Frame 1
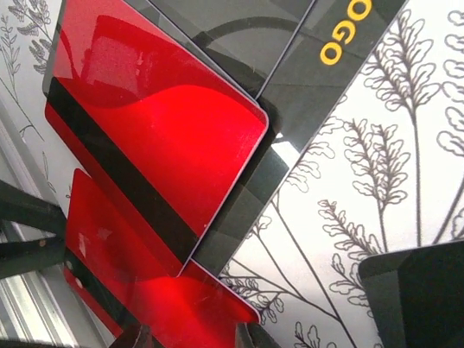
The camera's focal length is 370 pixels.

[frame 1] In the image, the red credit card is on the left.
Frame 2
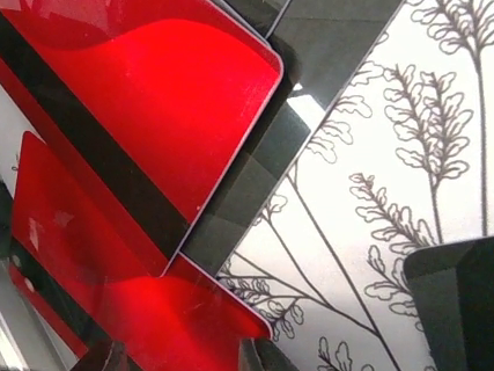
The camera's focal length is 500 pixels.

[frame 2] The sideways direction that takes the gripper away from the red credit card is right.
